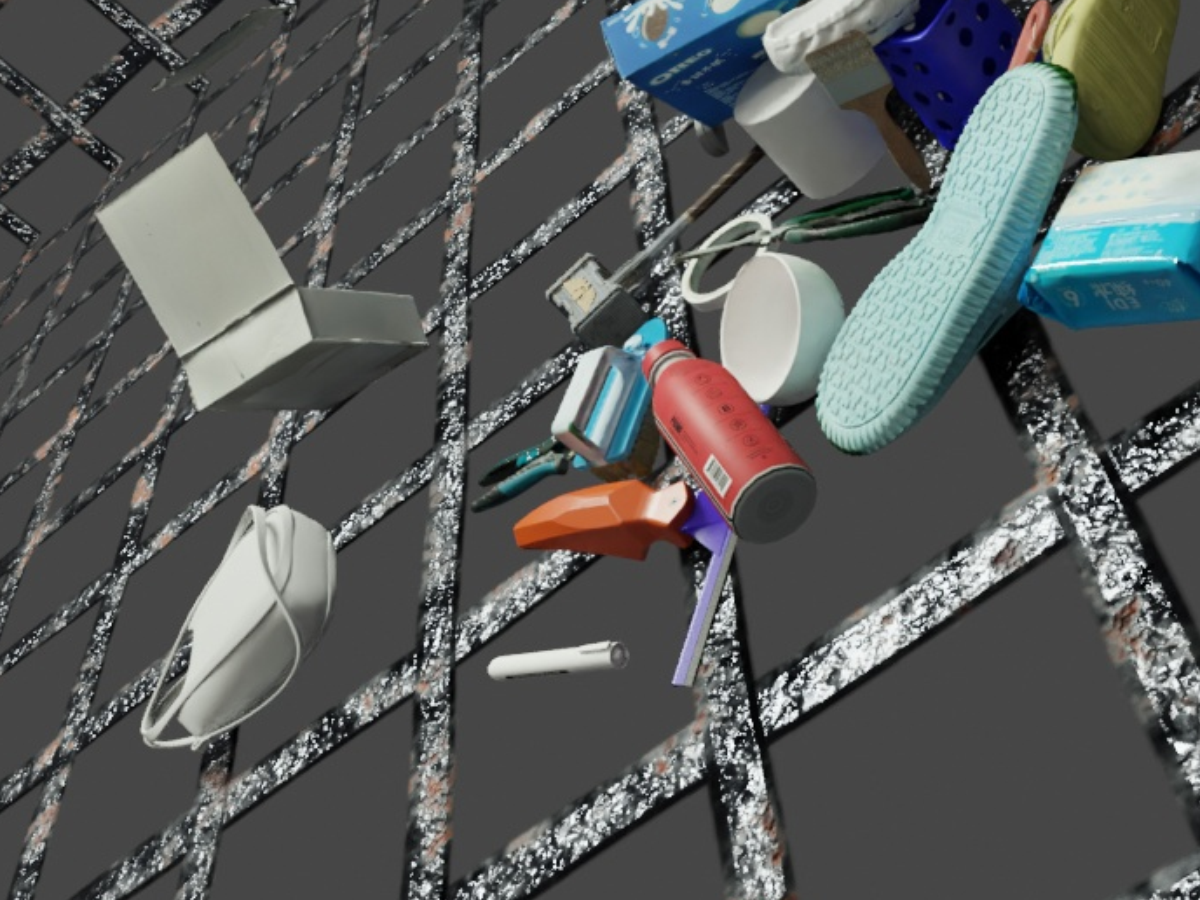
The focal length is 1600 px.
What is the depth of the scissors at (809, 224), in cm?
109.3
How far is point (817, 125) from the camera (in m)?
1.226
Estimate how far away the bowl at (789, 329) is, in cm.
109.4
